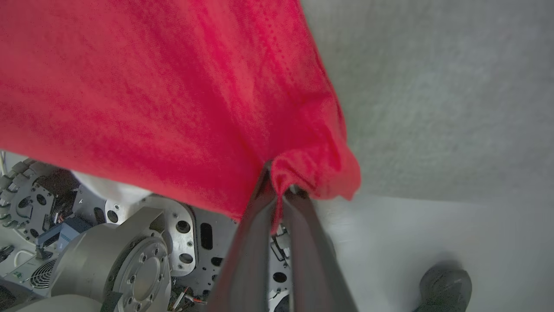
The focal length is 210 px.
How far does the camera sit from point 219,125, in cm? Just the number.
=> 11.3
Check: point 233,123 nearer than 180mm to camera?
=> yes
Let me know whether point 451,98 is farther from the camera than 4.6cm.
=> yes
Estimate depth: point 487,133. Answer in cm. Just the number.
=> 8.9
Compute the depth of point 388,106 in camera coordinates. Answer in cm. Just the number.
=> 9.0
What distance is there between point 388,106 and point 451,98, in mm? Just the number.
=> 25
